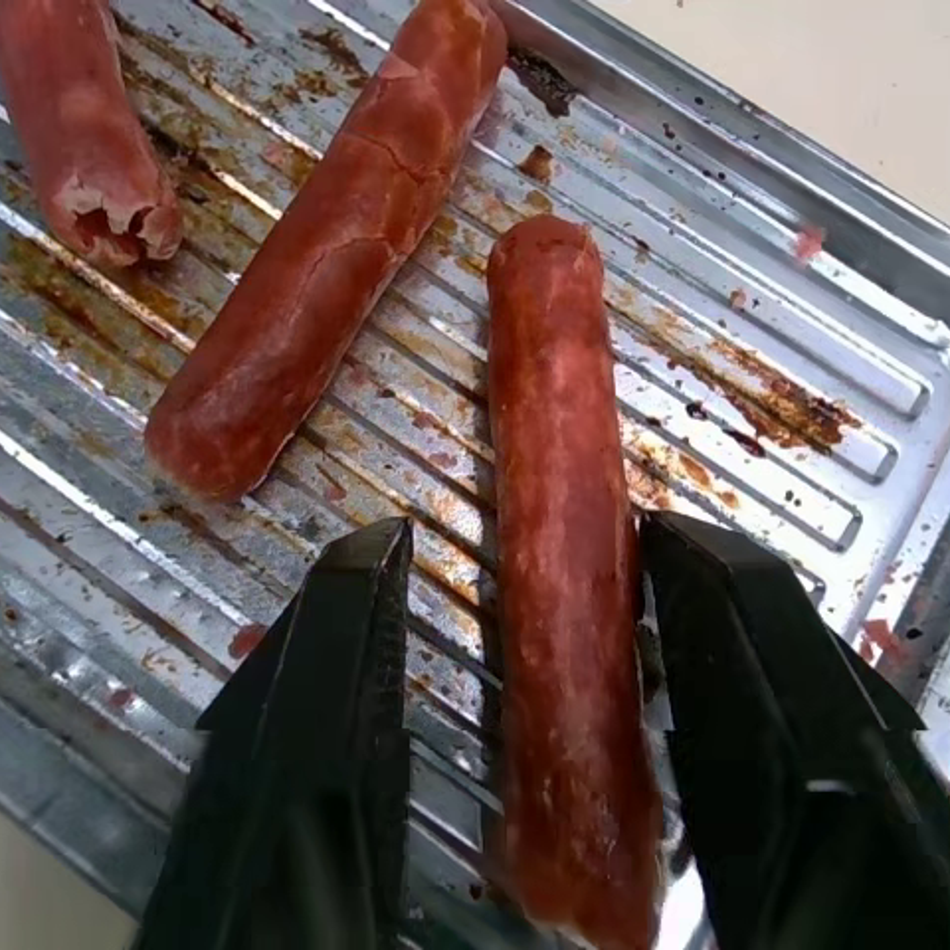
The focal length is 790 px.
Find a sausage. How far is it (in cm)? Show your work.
Pixel: (553, 596)
Opposite edges: (497, 584), (638, 580)
Size in the image = √((638 − 497)² + (584 − 580)²) = 141 px
Real size ≈ 1.8 cm
Distance = focal length × real size ÷ size in the image = 790 × 1.8 ÷ 141 = 10.1 cm
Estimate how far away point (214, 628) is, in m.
0.103
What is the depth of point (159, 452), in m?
0.099
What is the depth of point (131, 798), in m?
0.094
